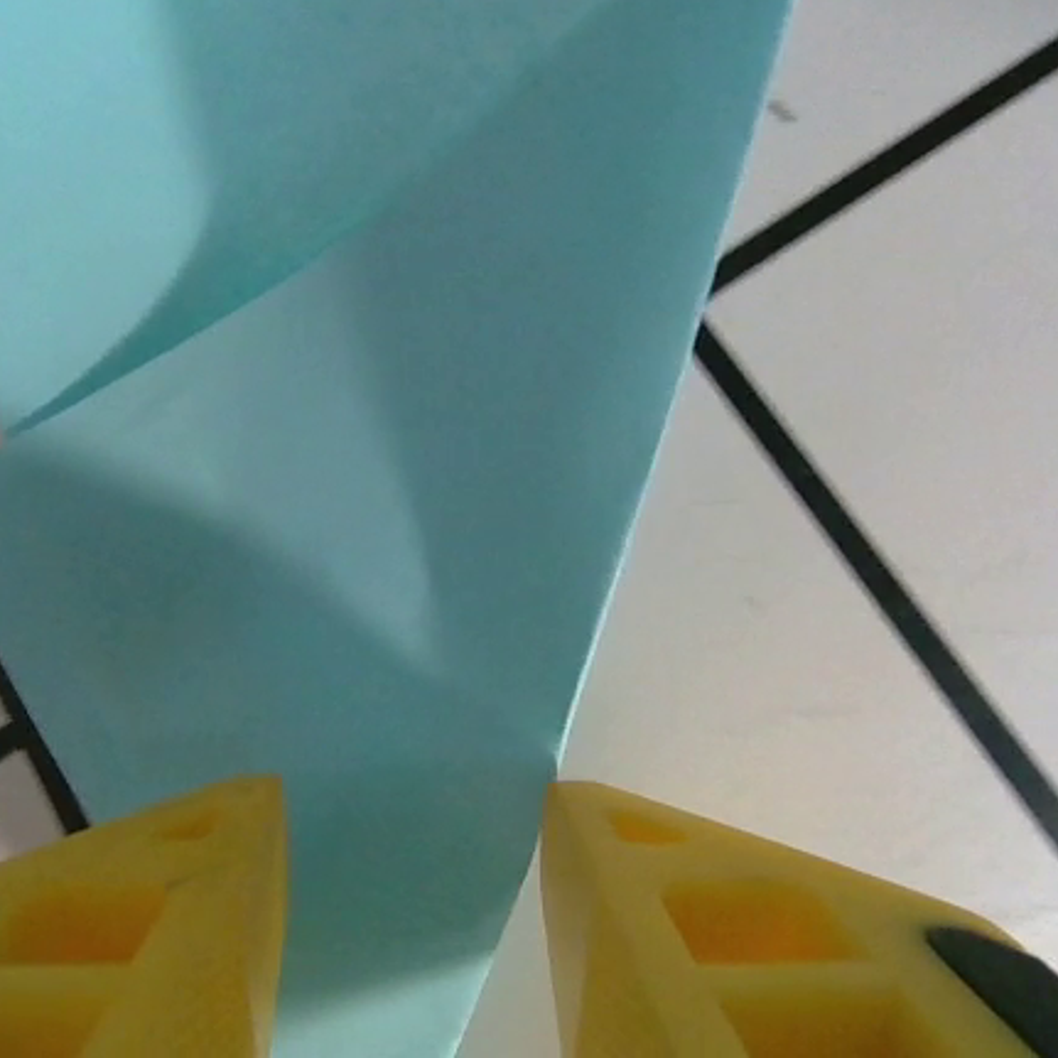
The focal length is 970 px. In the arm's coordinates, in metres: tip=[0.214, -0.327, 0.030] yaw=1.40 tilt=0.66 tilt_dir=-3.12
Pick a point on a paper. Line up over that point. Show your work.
Paper: pixel (320, 187)
Spot straight below the gripper: (435, 795)
Error right in the picture ≈ -0.016 m
Error up in the picture ≈ 0.078 m
Picture right, in the arm's axes = (cos(yaw), sin(yaw)) = (cos(1.40), sin(1.40)) = (0.170, 0.985)
Picture up, in the arm's axes = (-sin(yaw), cos(yaw)) = (-0.985, 0.170)
Move = error right · picture right + error up · picture up = -0.016 · (0.170, 0.985) + 0.078 · (-0.985, 0.170) = (-0.080, -0.002) m
Goal = tip + move = (0.214, -0.327) + (-0.080, -0.002) = (0.134, -0.329) m
Distance to move = √((-0.080)² + (-0.002)²) = 0.080 m
Already lined up (within 0.02 m)? 0.080 ≥ 0.02, so no
